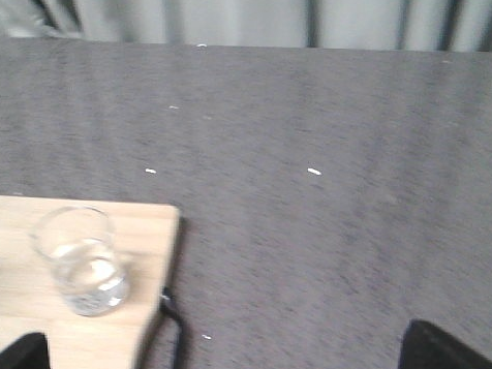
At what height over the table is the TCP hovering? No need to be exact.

About 19 centimeters.

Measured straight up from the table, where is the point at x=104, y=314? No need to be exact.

About 2 centimeters.

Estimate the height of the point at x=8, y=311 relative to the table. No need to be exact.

About 2 centimeters.

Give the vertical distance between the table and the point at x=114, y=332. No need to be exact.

About 2 centimeters.

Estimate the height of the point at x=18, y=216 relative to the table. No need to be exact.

About 2 centimeters.

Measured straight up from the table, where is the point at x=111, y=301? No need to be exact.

About 2 centimeters.

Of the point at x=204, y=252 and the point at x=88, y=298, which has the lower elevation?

The point at x=204, y=252.

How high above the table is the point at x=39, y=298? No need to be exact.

About 2 centimeters.

